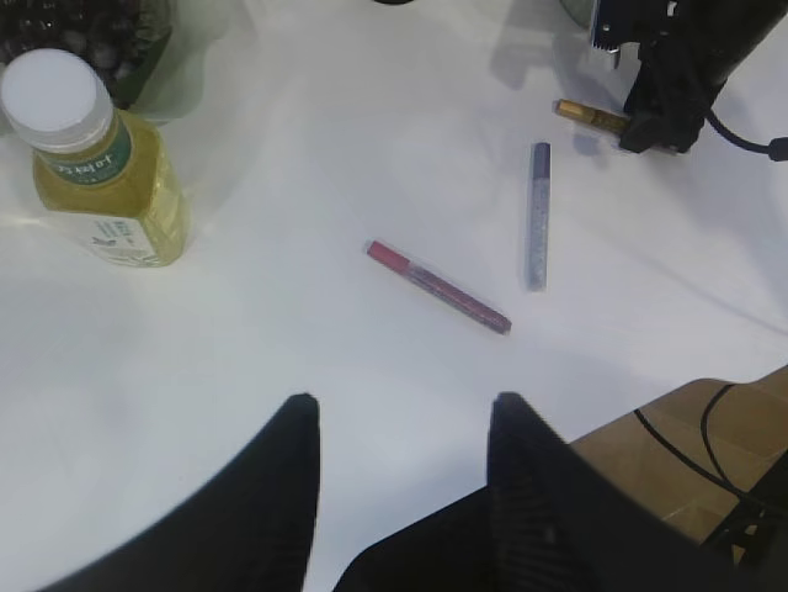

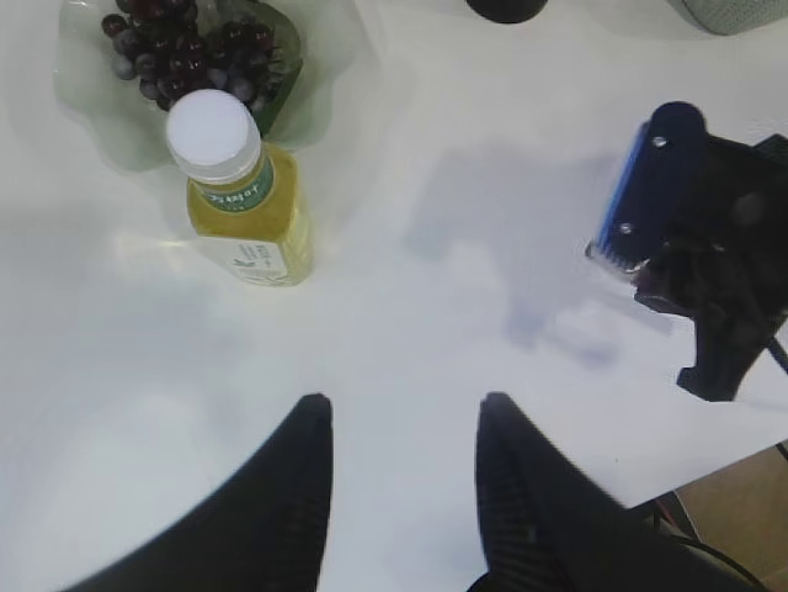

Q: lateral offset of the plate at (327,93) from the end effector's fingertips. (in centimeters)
left: 5.6
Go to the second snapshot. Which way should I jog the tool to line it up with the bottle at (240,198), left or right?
left
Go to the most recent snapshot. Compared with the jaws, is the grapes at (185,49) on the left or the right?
left
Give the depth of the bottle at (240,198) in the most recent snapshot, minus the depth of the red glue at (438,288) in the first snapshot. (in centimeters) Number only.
-16.7
